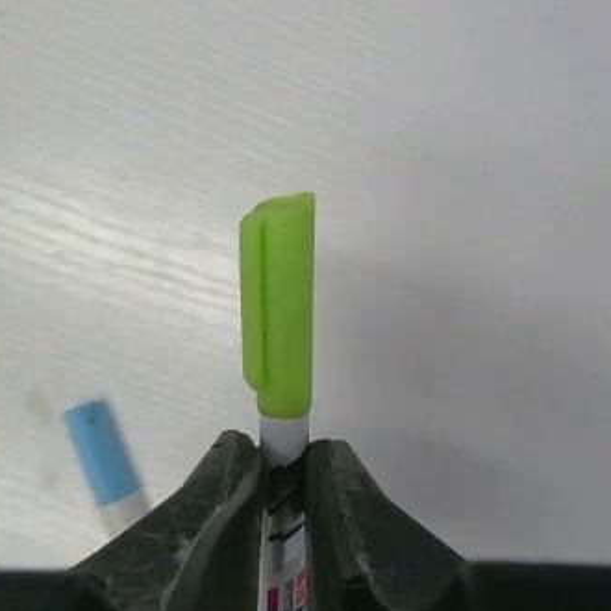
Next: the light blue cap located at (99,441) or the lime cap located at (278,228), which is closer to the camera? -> I'd say the lime cap.
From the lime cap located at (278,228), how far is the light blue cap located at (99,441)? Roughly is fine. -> Straight line: 0.11 meters.
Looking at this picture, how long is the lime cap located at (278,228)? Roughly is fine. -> It measures roughly 0.04 meters.
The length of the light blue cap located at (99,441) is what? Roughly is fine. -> It's about 0.03 meters long.
